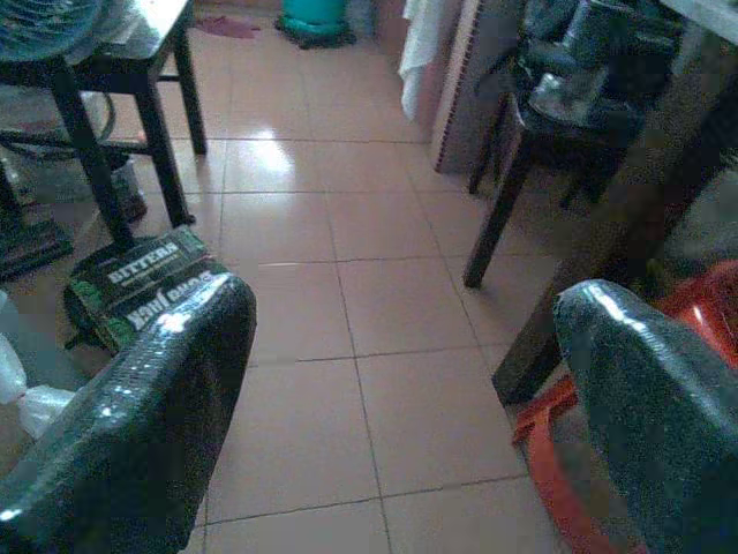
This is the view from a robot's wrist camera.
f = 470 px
What is the depth value of the spot at column 334, row 492? (in cm)
Answer: 75.8 cm
How much extra depth does the spot at column 136, row 25 have over the spot at column 251, row 322? (in cm)
Answer: 79.6 cm
Determine the additional camera distance of the spot at column 672, row 302 over the spot at column 641, row 458. (in cm)
Answer: 54.1 cm
What's the camera's distance to the spot at column 21, row 388? (in cm)
Answer: 52.3 cm
I'd like the distance from the camera to the spot at column 212, row 200. (in cm)
Answer: 117.2 cm
